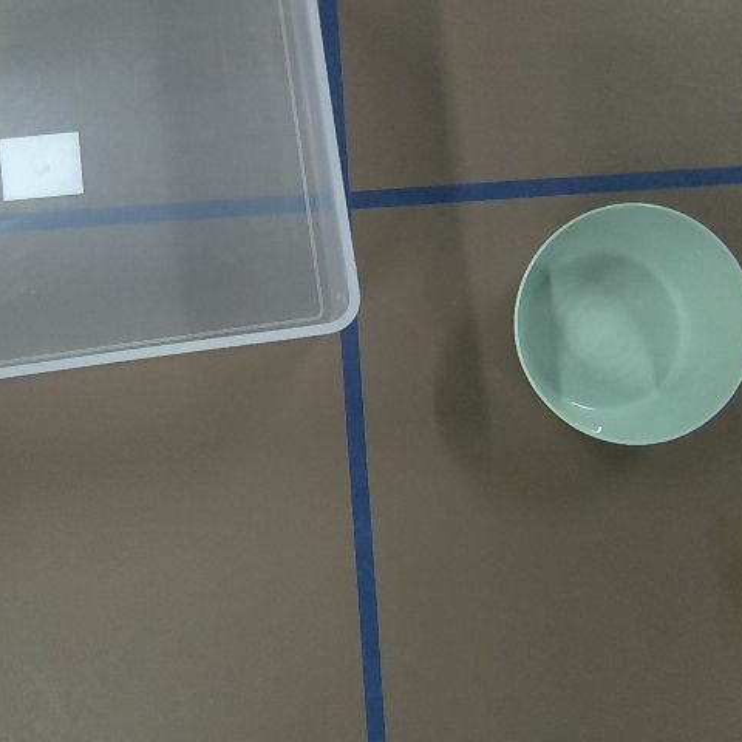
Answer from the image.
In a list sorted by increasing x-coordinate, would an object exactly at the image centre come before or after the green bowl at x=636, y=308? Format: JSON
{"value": "before"}

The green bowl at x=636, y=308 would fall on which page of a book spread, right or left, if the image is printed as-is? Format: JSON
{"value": "right"}

